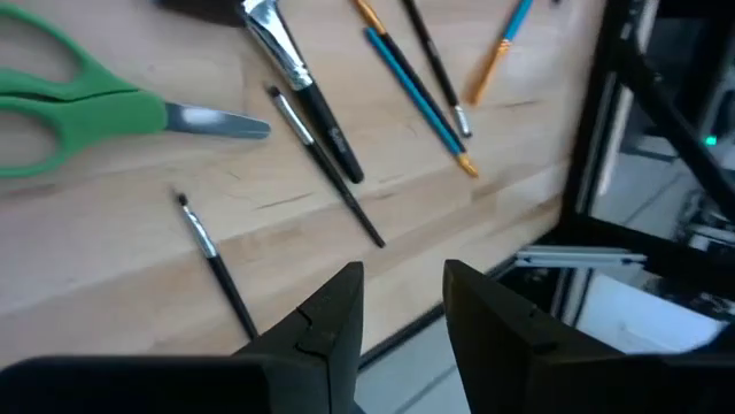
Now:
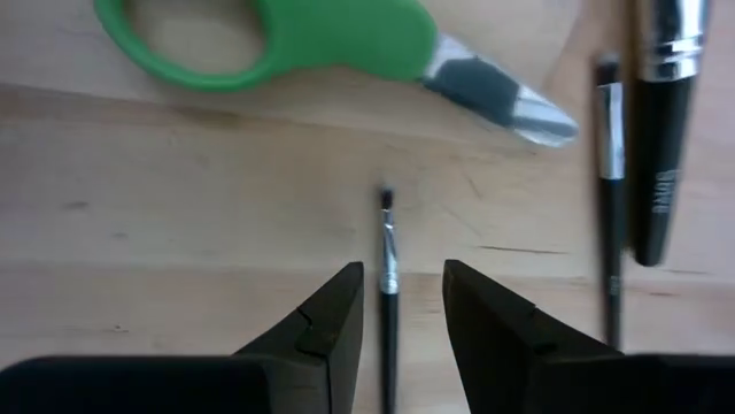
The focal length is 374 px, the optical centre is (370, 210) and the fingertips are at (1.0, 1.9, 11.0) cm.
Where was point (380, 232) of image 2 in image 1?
[188, 221]
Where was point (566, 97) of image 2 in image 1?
[261, 109]
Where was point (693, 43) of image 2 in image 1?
[302, 68]
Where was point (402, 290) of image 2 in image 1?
[220, 252]
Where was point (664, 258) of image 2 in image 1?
[363, 174]
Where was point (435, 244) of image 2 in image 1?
[228, 216]
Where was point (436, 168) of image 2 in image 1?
[203, 172]
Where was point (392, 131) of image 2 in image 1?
[164, 160]
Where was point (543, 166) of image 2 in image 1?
[269, 149]
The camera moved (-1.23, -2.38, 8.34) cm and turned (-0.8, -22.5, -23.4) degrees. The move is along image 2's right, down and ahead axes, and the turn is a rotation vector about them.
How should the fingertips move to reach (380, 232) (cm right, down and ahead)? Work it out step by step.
Same point in image 1: (188, 221)
Lens distortion: small
Corrected for the turn = (188, 221) rotated by (0.8, 22.5, 23.4) degrees = (354, 177)
Disparity in y = 177 - 232 = -55 px
Pixels from centre = 177 - 210 = -33 px
Depth = (focal length * move down - pixels from centre * move ahead) / disparity = (374 * (-2.38) - (-33) * 8.34) / (-55) = (-890.12 - (-275.22)) / (-55) = -614.9 / (-55) = 11.2 cm
Right of the camera = (x - centre x) * depth / focal length = (380 - 370) * 11.2 / 374 = 0.3 cm
Down from the camera = (y - centre y) * depth / focal length = (232 - 210) * 11.2 / 374 = 0.7 cm
Offset = (right, down, depth) - fingertips = (0.3, 0.7, 11.2) - (1.0, 1.9, 11.0) = (-0.7, -1.2, 0.2) cm
Between the fingers? maybe
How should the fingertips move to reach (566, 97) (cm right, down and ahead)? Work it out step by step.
Same point in image 1: (261, 109)
Lens distortion: small
Corrected for the turn = (261, 109) rotated by (0.8, 22.5, 23.4) degrees = (456, 100)
Disparity in x = 456 - 566 = -110 px
Pixels from centre = 456 - 370 = 86 px
Depth = (focal length * move right - pixels from centre * move ahead) / disparity = (374 * (-1.23) - 86 * 8.34) / (-110) = (-460.02 - 717.24) / (-110) = -1177.26 / (-110) = 10.7 cm
Right of the camera = (x - centre x) * depth / focal length = (566 - 370) * 10.7 / 374 = 5.6 cm
Down from the camera = (y - centre y) * depth / focal length = (97 - 210) * 10.7 / 374 = -3.2 cm
Offset = (right, down, depth) - fingertips = (5.6, -3.2, 10.7) - (1.0, 1.9, 11.0) = (4.6, -5.1, -0.3) cm
Between the fingers? no
